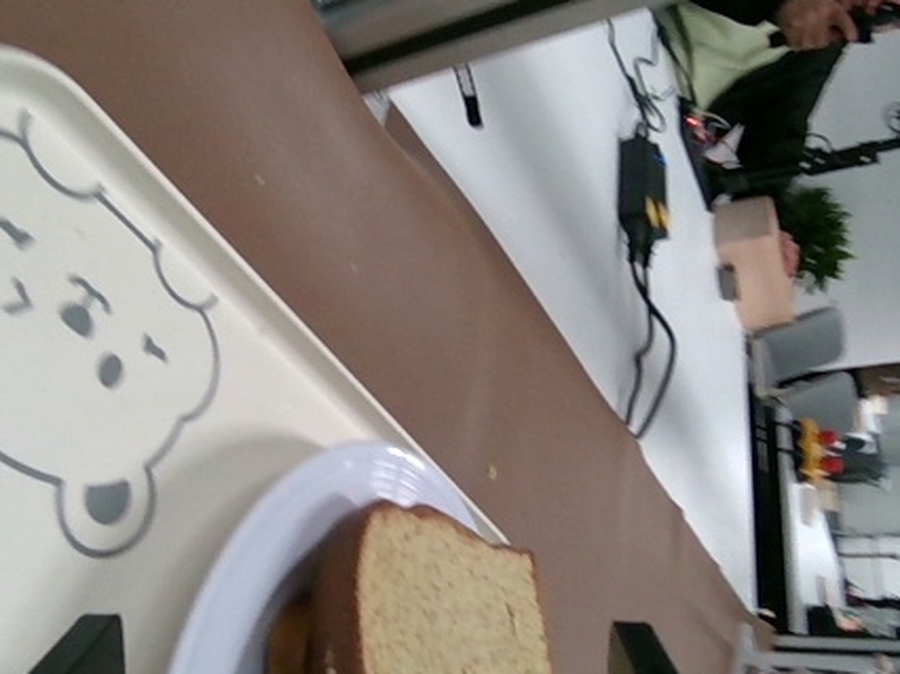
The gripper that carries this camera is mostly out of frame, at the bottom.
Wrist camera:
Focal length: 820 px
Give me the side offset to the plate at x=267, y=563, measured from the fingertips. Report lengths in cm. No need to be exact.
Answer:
About 4 cm to the left, I think.
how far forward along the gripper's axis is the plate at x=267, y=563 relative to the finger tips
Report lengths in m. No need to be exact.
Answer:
0.09 m from the fingertips.
